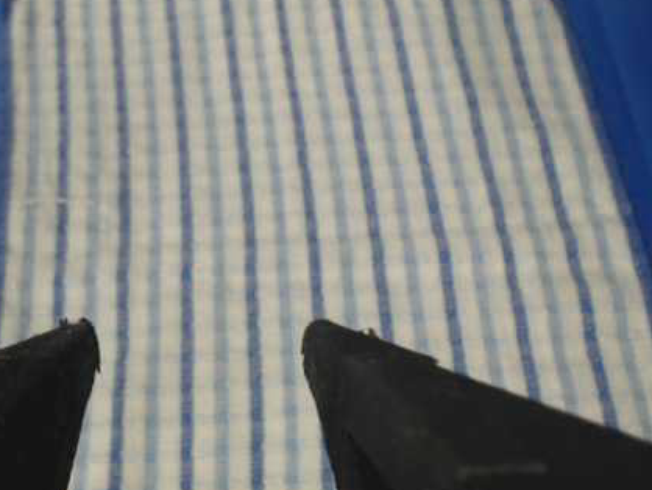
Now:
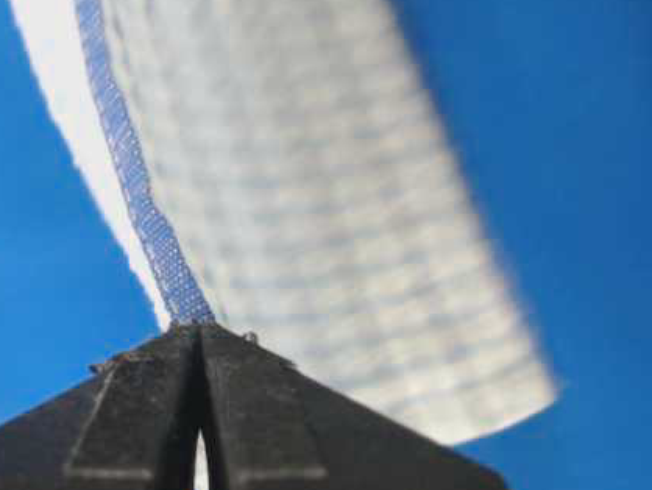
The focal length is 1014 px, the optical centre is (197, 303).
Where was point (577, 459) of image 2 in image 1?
out of view
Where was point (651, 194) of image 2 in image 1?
out of view
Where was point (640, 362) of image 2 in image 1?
out of view
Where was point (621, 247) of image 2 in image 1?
out of view
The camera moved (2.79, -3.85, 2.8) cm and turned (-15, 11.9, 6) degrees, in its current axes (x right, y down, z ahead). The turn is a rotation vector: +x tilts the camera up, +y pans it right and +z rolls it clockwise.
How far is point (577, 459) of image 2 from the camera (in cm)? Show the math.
Match in image 1: out of view, so can't triangulate
Depth by eye ≈ 37.4 cm
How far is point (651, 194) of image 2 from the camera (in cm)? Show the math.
Match in image 1: out of view, so can't triangulate
Depth by eye ≈ 40.6 cm
